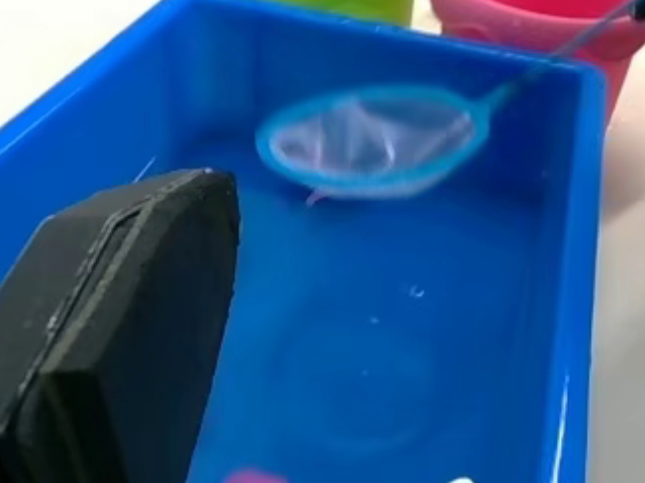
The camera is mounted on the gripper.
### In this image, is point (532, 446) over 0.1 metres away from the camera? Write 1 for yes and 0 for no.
1

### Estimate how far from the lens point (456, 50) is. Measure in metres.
0.310 metres.

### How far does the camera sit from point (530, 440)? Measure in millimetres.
186 millimetres.

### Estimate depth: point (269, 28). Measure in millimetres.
342 millimetres.

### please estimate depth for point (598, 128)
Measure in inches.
10.3 inches.

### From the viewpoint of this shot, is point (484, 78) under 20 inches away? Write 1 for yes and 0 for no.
1

